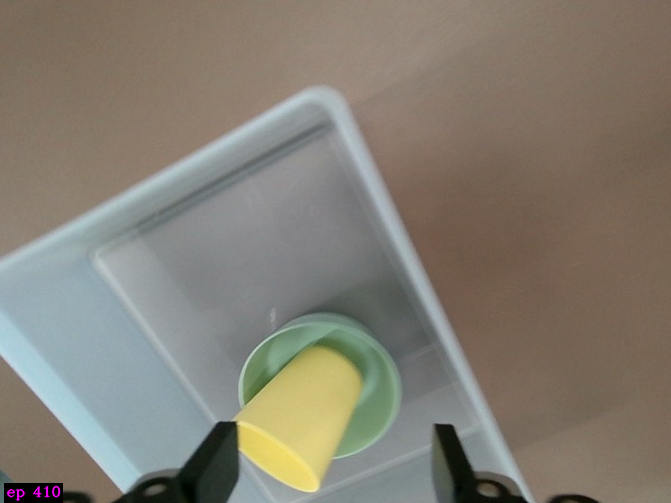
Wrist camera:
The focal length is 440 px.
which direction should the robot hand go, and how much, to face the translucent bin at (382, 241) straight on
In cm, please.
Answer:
2.5 cm to the right and 7.3 cm up should do it.
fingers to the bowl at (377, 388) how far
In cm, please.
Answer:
Around 19.0 cm, I'd say.
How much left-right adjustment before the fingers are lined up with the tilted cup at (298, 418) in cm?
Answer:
About 2.9 cm to the left, I think.
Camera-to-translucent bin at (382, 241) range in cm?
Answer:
It's about 33.9 cm away.
